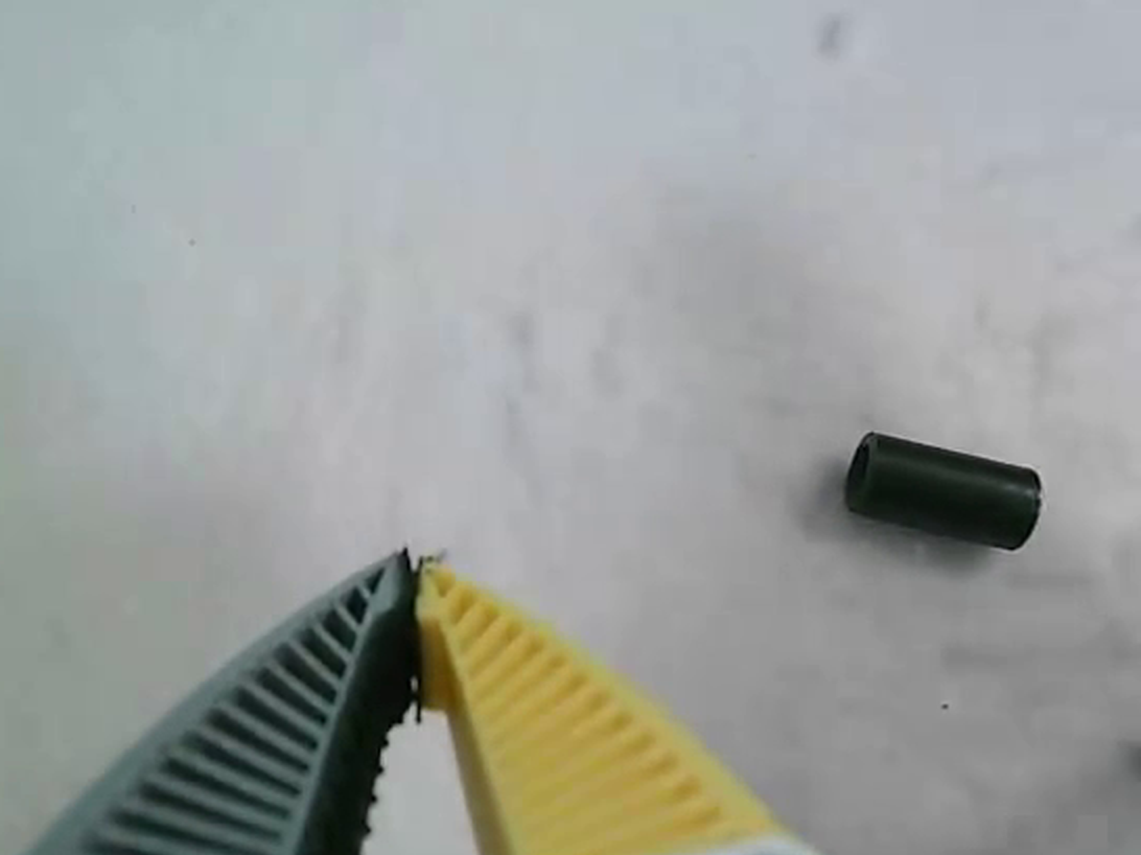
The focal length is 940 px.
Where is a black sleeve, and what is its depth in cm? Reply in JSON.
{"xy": [941, 490], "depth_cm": 20.3}
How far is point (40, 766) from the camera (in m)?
0.22
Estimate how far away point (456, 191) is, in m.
0.28
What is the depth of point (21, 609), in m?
0.24
